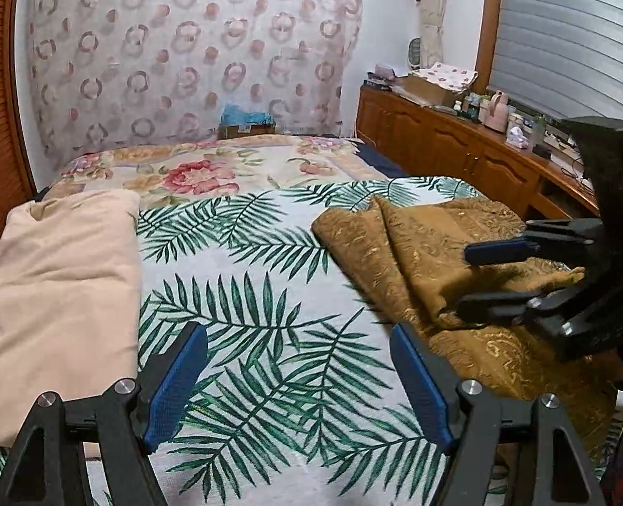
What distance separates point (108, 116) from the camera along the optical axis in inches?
55.82

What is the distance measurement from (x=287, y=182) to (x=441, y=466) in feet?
3.129

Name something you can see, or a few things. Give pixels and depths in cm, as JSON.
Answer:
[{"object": "wooden cabinets", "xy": [450, 144], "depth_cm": 141.5}, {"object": "pink folded cloth", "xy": [49, 304], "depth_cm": 15.4}, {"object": "bed", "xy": [256, 294], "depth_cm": 23.2}]

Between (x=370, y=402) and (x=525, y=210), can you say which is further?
(x=525, y=210)

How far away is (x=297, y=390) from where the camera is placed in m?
0.174

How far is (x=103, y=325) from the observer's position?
0.157 meters

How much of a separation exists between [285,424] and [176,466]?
0.070m

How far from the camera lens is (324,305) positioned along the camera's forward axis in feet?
0.760

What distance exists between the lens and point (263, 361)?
0.612 feet

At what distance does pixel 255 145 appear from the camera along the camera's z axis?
124.1 centimetres

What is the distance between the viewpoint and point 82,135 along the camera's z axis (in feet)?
4.591

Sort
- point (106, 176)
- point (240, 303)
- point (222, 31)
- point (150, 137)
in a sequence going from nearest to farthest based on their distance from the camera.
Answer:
point (240, 303) → point (106, 176) → point (222, 31) → point (150, 137)

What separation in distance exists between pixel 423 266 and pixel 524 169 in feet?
4.095

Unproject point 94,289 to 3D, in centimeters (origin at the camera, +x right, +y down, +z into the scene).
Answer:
(-15.6, 2.7, 17.4)

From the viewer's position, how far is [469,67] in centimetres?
149.1

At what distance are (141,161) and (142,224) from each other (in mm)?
953

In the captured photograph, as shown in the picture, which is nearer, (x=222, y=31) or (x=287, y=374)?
(x=287, y=374)

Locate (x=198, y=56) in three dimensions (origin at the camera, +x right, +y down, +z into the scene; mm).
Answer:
(-681, -1219, 1459)
